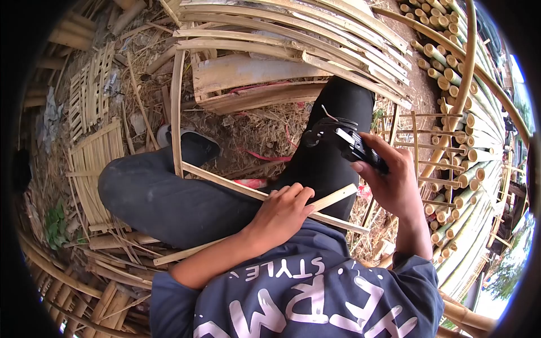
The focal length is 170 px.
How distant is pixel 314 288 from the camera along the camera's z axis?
0.188 metres

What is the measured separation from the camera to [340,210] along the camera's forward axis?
1.249 feet

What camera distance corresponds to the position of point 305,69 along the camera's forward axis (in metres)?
0.371

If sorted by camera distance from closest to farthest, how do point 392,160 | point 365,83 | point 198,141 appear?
point 392,160 → point 365,83 → point 198,141

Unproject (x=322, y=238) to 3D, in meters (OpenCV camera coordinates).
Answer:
(0.097, 0.132, 0.333)

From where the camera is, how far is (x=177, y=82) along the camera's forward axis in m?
0.281

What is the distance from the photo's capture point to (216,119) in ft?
2.273

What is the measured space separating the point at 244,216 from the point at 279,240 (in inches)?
5.68

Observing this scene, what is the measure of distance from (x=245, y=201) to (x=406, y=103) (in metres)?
0.464

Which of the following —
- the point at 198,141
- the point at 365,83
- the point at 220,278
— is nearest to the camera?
the point at 220,278

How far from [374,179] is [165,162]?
45.8 cm

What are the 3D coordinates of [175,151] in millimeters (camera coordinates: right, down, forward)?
(-236, -54, 362)

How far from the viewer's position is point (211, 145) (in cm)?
62.2

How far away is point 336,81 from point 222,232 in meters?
0.425

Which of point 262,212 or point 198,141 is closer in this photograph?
point 262,212

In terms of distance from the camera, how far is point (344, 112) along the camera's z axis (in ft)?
1.016

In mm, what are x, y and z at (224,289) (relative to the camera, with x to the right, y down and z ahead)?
(-75, 171, 208)

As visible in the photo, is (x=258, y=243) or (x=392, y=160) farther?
(x=258, y=243)

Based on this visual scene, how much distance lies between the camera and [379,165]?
203 mm

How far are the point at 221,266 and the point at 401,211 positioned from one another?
11.65 inches

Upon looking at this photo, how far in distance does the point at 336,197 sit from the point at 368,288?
0.200m

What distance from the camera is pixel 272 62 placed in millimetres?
356
